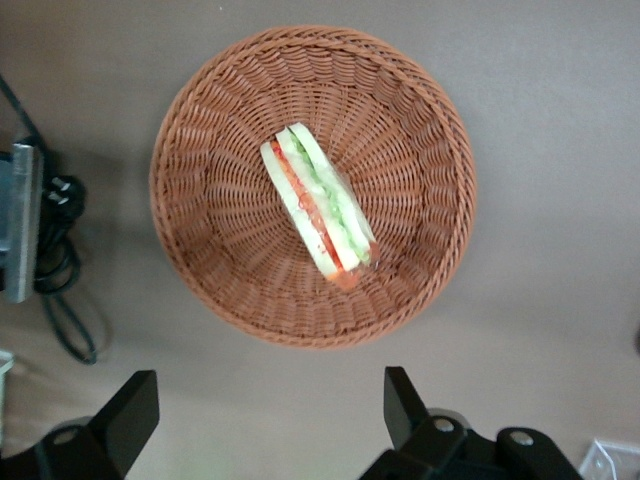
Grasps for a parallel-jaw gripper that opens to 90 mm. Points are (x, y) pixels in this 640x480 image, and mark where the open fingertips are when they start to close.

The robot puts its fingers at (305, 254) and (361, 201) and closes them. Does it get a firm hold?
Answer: Yes

